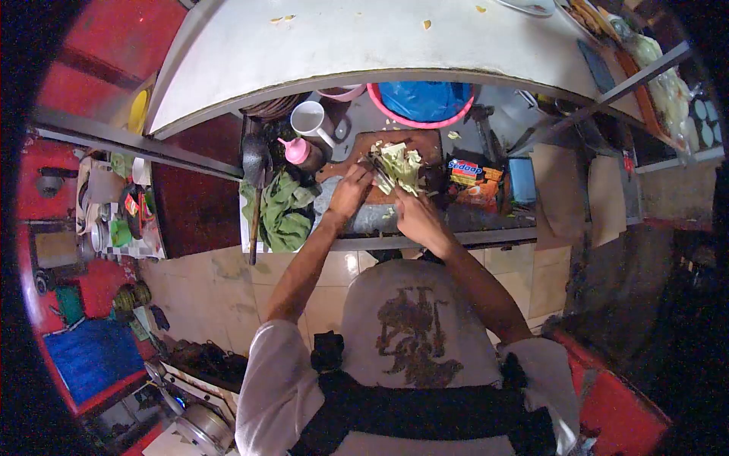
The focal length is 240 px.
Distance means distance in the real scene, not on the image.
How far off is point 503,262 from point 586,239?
0.913 metres

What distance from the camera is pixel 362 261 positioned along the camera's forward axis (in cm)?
134.4

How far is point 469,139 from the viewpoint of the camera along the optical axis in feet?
1.718

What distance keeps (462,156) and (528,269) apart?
130.0 cm

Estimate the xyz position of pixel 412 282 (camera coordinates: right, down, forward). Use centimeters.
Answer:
(7.7, 12.7, 46.4)

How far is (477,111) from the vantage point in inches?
20.78

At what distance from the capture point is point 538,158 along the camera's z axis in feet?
1.644

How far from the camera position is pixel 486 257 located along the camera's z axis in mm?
1383

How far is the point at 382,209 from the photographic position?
54.1cm

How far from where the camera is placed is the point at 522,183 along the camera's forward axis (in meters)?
0.510

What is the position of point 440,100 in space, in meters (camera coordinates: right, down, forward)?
(0.142, -0.257, 0.442)

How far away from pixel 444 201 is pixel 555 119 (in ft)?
1.426

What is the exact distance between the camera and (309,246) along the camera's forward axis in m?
0.449

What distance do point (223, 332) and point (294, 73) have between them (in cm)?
204.4

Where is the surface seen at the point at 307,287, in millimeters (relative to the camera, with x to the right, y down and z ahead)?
(-130, 129, 425)

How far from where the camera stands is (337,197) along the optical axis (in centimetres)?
47.7
